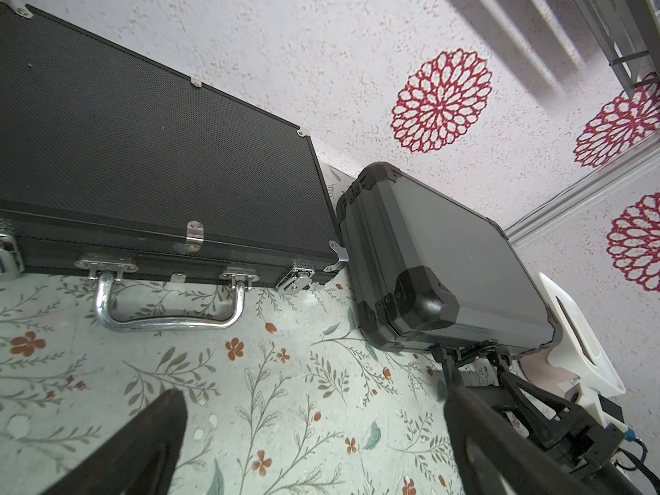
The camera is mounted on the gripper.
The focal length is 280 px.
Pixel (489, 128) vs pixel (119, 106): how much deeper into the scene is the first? 30.0 cm
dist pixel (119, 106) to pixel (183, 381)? 21.1 cm
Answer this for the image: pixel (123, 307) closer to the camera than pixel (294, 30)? yes
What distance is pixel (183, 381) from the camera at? 19.8 cm
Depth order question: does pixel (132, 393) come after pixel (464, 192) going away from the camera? no
